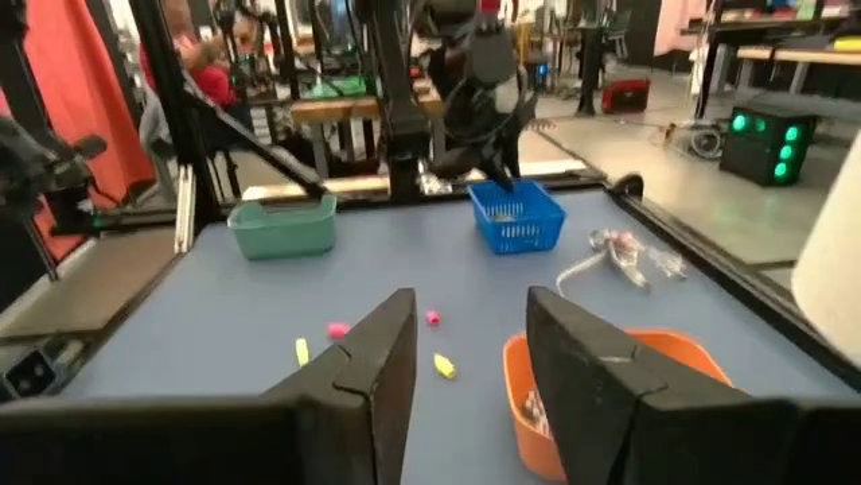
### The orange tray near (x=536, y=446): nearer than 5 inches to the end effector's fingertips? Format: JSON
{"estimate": false}

